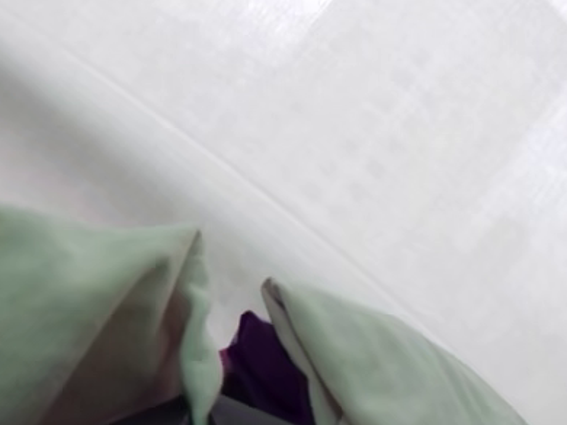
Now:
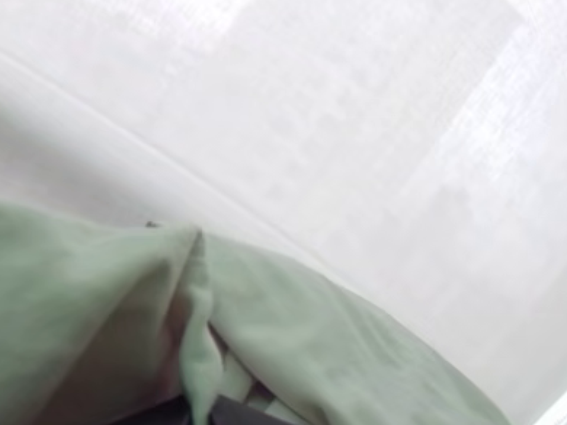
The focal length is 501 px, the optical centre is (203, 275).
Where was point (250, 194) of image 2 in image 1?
[315, 213]
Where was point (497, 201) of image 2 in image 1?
[556, 233]
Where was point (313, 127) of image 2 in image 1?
[381, 149]
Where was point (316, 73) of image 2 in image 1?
[387, 94]
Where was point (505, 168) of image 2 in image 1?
[565, 200]
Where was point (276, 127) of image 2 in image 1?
[345, 147]
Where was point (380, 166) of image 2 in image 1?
[444, 192]
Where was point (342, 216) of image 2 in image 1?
[404, 240]
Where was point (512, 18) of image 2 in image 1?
out of view
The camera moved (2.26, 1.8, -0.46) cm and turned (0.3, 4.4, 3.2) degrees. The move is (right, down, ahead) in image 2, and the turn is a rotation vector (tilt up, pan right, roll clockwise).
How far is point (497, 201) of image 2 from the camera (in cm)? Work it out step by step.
In image 1: (556, 233)
Lens distortion: too large to triangulate
Estimated depth ≈ 49.7 cm
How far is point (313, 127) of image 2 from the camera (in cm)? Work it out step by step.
In image 1: (381, 149)
Lens distortion: too large to triangulate
Estimated depth ≈ 47.9 cm
